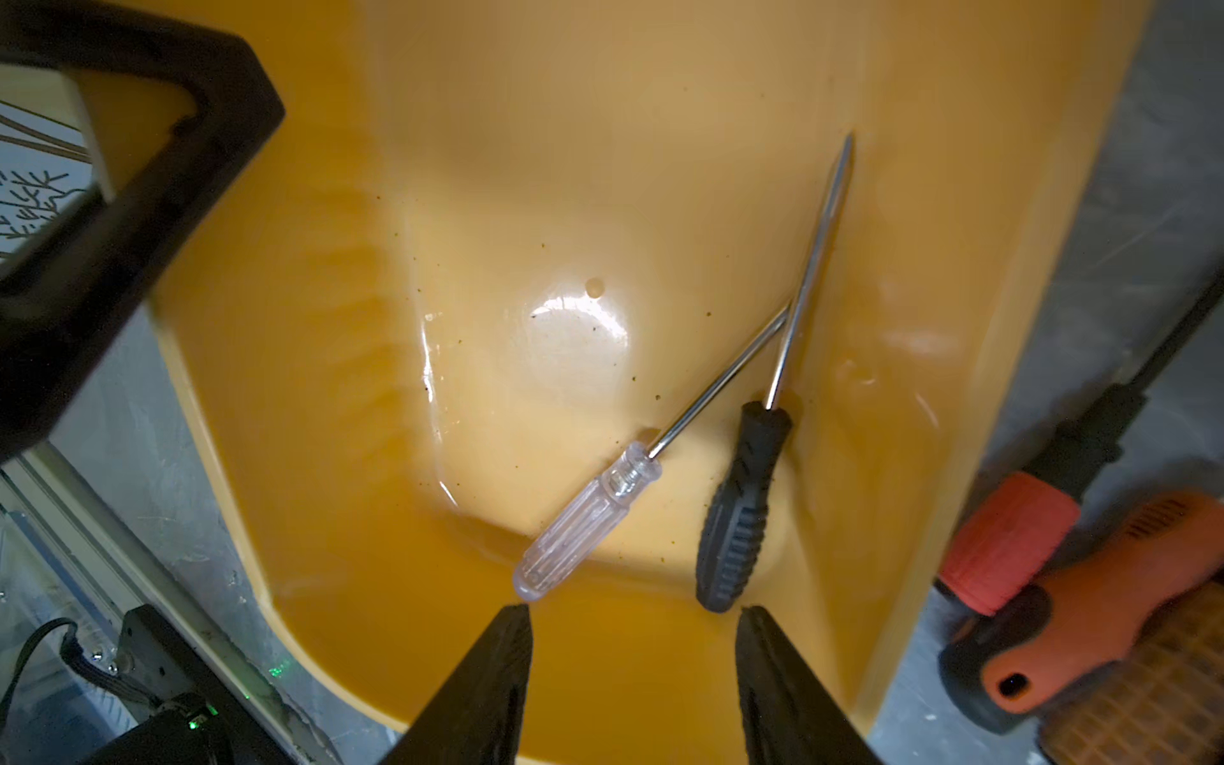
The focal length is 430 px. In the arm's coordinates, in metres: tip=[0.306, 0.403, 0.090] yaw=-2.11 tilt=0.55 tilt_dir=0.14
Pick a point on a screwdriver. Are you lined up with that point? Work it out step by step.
Screwdriver: at (593, 514)
Spot straight below the gripper: (685, 525)
Error right in the image ≈ -0.029 m
Error up in the image ≈ 0.004 m
Image right, in the arm's axes = (cos(yaw), sin(yaw)) = (cos(-2.11), sin(-2.11)) = (-0.513, -0.858)
Image up, in the arm's axes = (-sin(yaw), cos(yaw)) = (0.858, -0.513)
Move = error right × image right + error up × image up = -0.029 × (-0.513, -0.858) + 0.004 × (0.858, -0.513) = (0.018, 0.023) m
Target = tip + move = (0.306, 0.403) + (0.018, 0.023) = (0.324, 0.426) m
Length of the move = √(0.018² + 0.023²) = 0.029 m
Lined up (within 0.02 m)? 0.029 ≥ 0.02, so no
